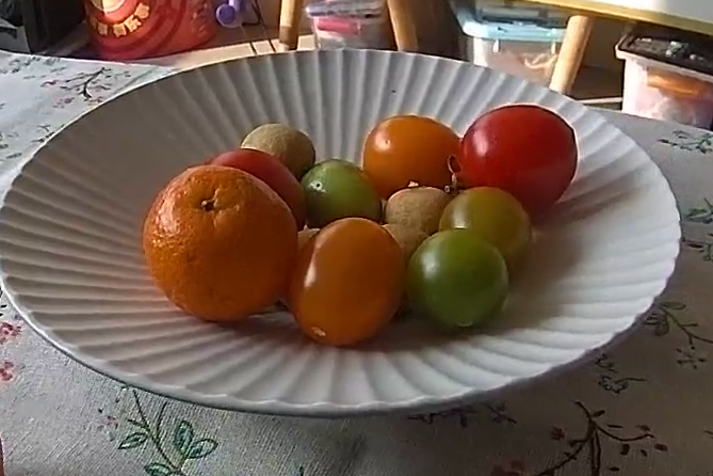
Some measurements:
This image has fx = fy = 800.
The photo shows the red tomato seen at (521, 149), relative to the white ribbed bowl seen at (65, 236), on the right.
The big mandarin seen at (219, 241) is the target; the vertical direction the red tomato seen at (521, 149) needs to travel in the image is down.
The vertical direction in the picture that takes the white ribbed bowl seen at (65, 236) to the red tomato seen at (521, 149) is up.
